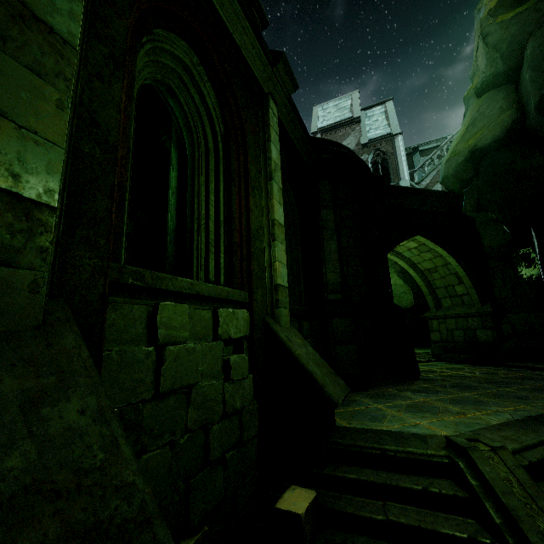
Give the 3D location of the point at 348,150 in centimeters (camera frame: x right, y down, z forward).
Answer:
(297, -477, 1063)

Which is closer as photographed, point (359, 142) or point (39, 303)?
point (39, 303)

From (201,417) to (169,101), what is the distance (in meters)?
4.85

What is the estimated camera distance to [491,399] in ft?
19.5

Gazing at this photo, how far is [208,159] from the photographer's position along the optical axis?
4625 millimetres

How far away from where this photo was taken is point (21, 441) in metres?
1.12

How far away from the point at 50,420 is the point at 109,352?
100cm

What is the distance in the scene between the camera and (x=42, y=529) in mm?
968

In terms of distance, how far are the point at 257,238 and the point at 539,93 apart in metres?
10.1

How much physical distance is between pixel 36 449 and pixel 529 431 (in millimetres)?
5925

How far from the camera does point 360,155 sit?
2889 centimetres

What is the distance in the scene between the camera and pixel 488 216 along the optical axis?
11.6 m

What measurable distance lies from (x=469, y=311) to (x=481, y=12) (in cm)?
1425

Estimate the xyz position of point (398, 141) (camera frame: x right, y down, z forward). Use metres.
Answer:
(12.59, -13.01, 27.12)

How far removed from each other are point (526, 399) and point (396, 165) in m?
26.0

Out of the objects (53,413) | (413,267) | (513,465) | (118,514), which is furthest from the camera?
(413,267)

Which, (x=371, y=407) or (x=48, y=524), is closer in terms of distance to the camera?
(x=48, y=524)

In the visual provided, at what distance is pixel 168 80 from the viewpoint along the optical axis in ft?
13.7

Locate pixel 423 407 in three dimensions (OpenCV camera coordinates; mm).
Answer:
(3105, 2775, 5566)

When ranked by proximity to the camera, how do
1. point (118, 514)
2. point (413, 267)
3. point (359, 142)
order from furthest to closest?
point (359, 142) > point (413, 267) > point (118, 514)

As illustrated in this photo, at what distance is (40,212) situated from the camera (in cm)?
164

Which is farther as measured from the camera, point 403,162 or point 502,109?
point 403,162

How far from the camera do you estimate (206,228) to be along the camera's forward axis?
438 cm
